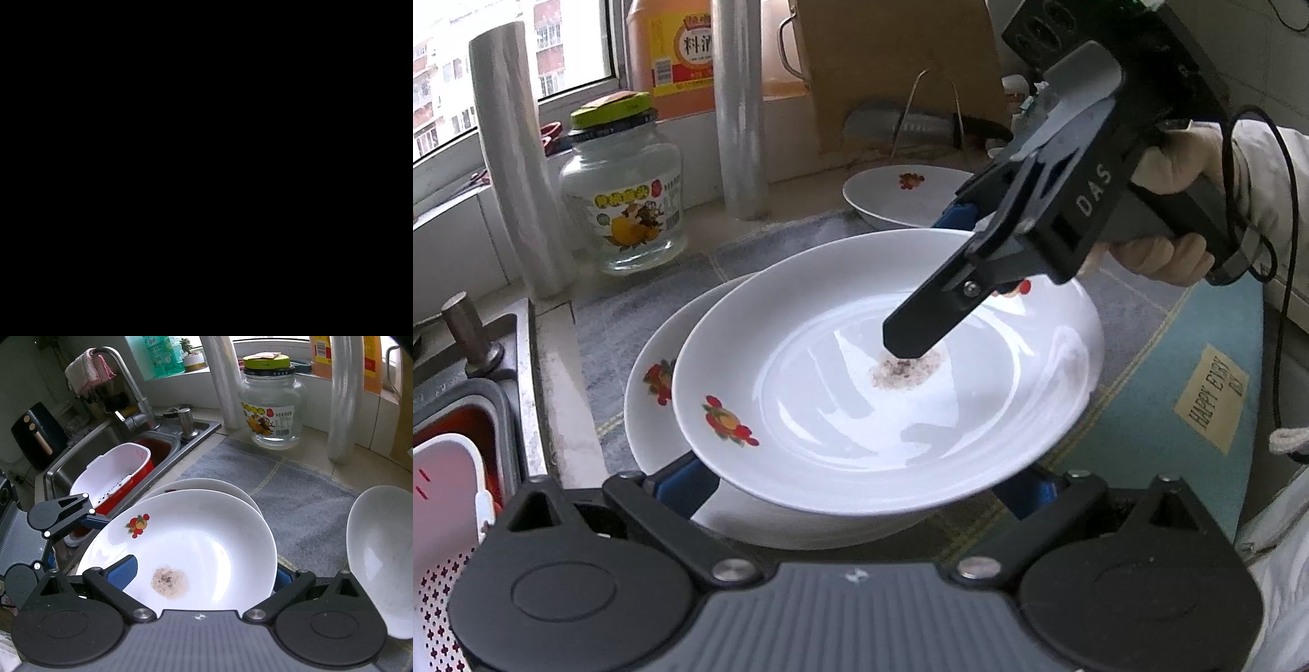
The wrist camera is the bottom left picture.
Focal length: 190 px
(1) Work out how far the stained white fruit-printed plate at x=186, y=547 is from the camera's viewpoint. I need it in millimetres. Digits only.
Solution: 178
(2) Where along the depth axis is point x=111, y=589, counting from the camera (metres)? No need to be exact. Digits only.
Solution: 0.07
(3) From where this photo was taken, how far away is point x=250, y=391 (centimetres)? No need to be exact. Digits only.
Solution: 24
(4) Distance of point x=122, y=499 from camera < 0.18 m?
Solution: no
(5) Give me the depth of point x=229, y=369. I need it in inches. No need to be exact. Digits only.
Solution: 11
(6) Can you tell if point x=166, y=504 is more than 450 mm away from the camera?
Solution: no
